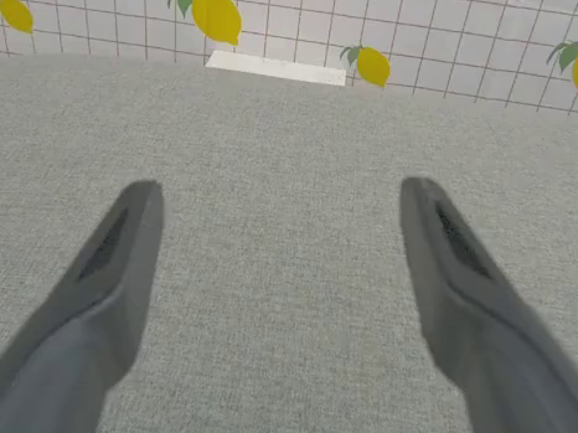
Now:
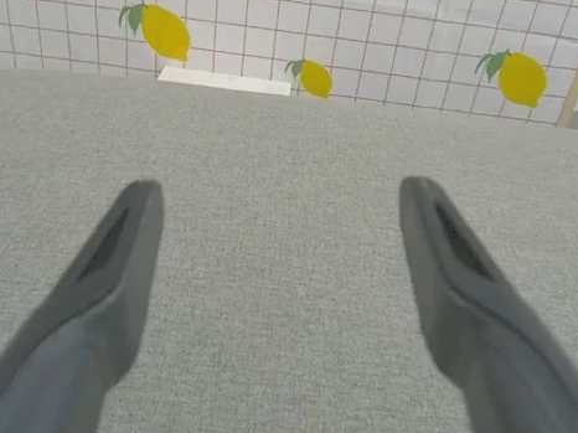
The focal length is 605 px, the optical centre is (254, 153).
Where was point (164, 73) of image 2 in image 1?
[213, 58]
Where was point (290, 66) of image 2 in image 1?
[346, 52]
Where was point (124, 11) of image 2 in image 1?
out of view
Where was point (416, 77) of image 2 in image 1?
[481, 67]
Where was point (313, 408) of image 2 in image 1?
out of view
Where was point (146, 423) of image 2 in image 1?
out of view
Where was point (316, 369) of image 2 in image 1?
out of view
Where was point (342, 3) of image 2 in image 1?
out of view
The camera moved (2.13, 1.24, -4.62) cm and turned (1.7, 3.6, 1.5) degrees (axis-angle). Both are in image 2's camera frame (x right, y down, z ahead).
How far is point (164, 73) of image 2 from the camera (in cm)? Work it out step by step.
Match in image 1: (213, 58)
Lens distortion: small
Without the rotation = (213, 58) rotated by (-1.7, -3.6, -1.5) degrees = (173, 77)
Shift in x = 173 - 164 = 9 px, too small to triangulate
Depth by eye ~ 103.2 cm
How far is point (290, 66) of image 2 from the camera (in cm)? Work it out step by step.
Match in image 1: (346, 52)
Lens distortion: small
Without the rotation = (346, 52) rotated by (-1.7, -3.6, -1.5) degrees = (305, 69)
Shift in x = 305 - 290 = 15 px
Pixels from centre = 305 - 254 = 51 px
Depth = (focal length * move right - pixels from centre * move ahead) / shift = (605 * 2.13 - 51 * (-4.62)) / 15 = (1288.65 - (-235.62)) / 15 = 1524.27 / 15 = 101.6 cm
